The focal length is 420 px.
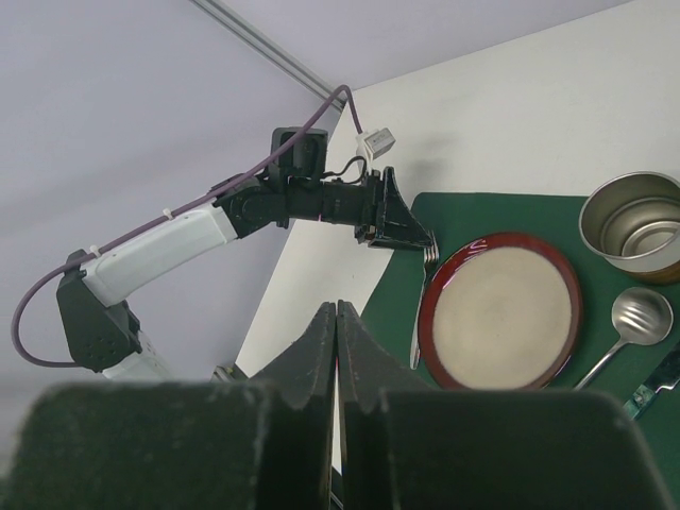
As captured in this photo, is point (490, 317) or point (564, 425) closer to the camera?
point (564, 425)

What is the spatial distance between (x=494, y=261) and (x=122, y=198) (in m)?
0.723

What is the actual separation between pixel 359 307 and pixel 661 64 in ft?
1.597

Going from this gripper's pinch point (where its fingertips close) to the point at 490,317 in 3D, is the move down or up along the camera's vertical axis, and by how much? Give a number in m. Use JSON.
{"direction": "down", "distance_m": 0.048}

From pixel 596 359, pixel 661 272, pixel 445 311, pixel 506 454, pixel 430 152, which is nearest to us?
pixel 506 454

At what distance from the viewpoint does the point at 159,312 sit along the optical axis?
0.910 m

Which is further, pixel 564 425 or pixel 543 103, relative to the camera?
pixel 543 103

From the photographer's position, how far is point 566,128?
50.2cm

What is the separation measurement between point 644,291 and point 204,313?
0.849 m

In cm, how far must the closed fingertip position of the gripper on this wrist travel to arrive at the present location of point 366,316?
50.5

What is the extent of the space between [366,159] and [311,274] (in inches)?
12.37

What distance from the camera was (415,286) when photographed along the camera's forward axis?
1.950 feet

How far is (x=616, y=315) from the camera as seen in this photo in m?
0.369

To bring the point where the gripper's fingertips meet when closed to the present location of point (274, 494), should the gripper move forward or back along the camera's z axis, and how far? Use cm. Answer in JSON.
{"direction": "back", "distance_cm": 11.0}

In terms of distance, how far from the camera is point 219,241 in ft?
1.697

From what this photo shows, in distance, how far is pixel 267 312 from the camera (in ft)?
3.009

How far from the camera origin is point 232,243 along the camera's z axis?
97.5cm

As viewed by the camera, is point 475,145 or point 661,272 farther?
point 475,145

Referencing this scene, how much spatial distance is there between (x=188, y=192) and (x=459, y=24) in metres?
0.620

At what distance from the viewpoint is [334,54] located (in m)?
0.875

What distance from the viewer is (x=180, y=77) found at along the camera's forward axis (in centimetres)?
85.6

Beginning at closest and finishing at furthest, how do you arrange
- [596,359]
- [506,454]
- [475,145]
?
[506,454], [596,359], [475,145]

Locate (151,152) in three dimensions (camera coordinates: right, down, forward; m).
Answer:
(-0.391, -0.222, 0.849)

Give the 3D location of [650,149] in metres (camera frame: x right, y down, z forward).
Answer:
(0.315, -0.113, 0.418)

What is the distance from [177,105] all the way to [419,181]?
0.540 meters

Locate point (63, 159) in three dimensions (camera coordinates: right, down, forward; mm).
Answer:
(-520, -188, 769)

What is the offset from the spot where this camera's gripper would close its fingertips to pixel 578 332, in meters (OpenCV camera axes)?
(0.226, 0.050, 0.240)
